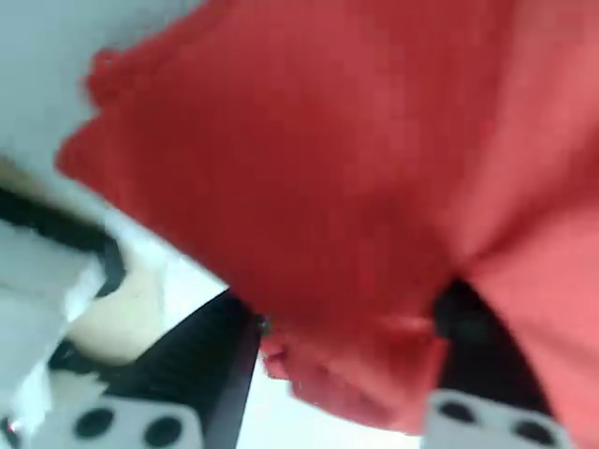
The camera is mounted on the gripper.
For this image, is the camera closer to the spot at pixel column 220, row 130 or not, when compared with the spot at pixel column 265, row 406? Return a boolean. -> True
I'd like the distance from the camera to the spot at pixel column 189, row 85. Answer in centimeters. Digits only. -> 8.6
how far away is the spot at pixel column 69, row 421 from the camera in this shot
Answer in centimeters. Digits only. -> 7.0
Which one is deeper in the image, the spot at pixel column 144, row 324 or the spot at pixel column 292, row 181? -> spot at pixel column 144, row 324
